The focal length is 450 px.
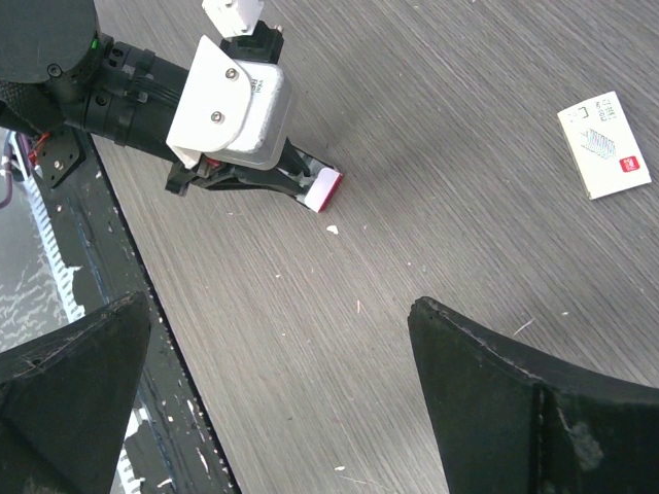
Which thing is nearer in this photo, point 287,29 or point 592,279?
point 592,279

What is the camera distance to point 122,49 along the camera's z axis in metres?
0.235

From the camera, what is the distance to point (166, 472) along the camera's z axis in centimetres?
40.1

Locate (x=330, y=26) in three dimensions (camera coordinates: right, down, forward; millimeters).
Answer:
(0, -190, 385)

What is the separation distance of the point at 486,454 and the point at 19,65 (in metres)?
0.205

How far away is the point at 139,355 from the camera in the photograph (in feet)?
0.446

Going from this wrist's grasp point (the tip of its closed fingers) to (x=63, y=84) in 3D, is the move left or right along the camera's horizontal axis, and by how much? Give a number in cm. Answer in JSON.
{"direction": "left", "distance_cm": 10.3}

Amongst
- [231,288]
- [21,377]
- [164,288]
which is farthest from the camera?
[164,288]

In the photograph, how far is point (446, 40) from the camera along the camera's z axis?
1.123 feet

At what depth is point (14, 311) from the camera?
0.528 metres

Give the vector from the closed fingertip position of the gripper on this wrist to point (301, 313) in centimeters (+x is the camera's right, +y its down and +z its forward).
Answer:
(-0.7, 3.5, 21.8)

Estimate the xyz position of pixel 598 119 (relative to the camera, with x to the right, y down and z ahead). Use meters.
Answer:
(0.160, -0.076, 0.282)

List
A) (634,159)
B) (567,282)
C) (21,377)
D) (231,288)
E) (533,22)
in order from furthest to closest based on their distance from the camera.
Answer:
(231,288) > (533,22) > (567,282) > (634,159) > (21,377)

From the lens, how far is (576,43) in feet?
1.005

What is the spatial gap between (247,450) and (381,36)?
1.184 ft

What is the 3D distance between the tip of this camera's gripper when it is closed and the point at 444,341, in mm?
55

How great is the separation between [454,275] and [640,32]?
0.610 feet

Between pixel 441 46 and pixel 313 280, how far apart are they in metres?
0.203

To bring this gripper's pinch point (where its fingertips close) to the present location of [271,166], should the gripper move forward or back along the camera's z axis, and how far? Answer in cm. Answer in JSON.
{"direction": "forward", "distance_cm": 5.6}

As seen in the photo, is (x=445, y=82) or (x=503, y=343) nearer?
(x=503, y=343)

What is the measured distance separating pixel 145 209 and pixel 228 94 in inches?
12.18

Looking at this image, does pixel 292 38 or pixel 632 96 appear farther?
pixel 292 38

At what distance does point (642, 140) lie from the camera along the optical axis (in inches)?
11.24

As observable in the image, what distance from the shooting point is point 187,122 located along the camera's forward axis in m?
0.189

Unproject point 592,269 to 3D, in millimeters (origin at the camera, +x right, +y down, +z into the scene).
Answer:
(161, 14, 288)

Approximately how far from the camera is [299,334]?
36.5 centimetres
